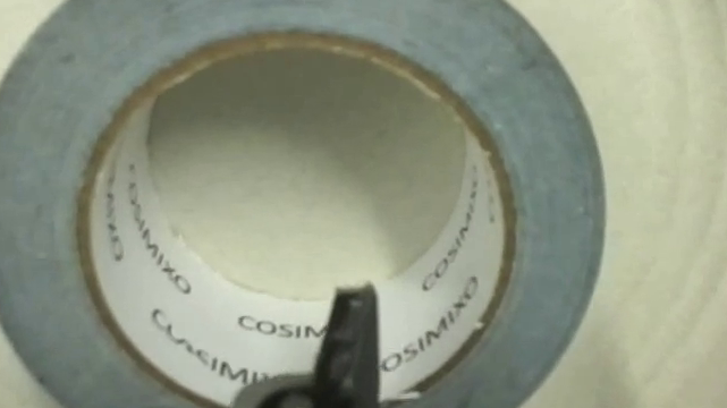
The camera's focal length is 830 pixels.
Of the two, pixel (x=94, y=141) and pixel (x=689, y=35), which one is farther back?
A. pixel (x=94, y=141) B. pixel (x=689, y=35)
B. pixel (x=689, y=35)

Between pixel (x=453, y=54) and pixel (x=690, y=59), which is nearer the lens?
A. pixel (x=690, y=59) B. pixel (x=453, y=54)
B. pixel (x=453, y=54)

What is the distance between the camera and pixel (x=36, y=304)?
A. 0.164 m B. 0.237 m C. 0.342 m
A. 0.164 m

